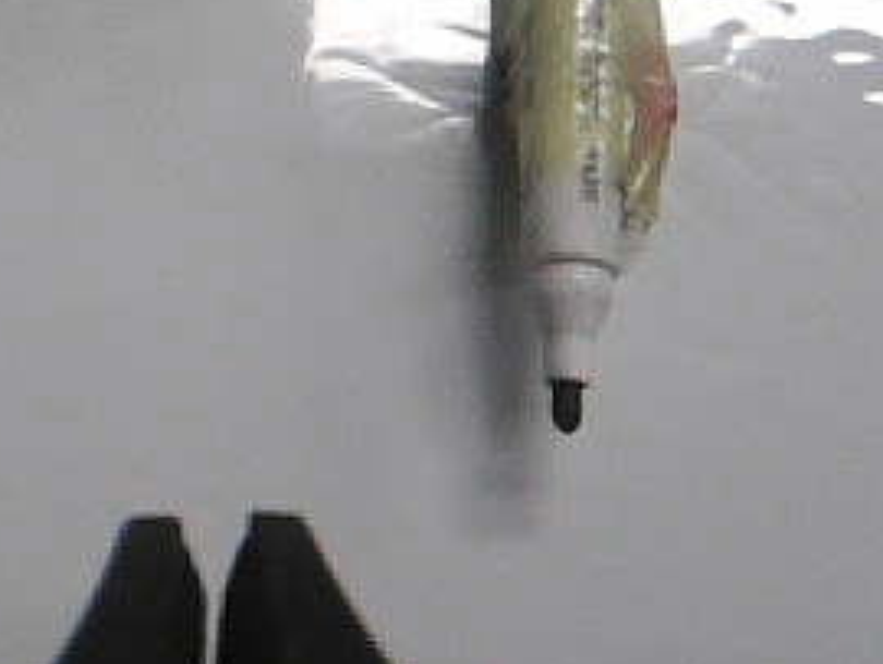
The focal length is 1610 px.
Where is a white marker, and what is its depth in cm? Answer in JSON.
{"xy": [590, 76], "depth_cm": 25.8}
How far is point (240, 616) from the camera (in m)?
0.10
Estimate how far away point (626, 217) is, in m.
0.27
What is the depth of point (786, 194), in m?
0.28
